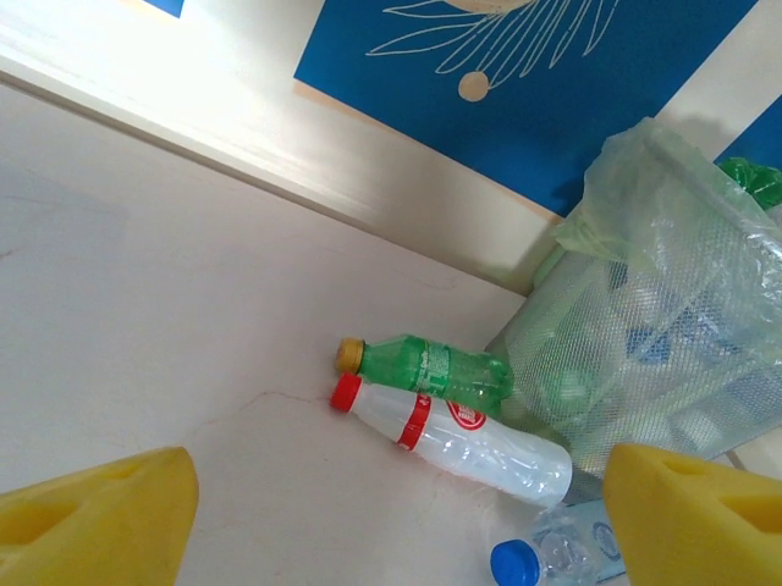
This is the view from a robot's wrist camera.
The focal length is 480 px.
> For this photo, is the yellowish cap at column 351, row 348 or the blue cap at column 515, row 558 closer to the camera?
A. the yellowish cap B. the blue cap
B
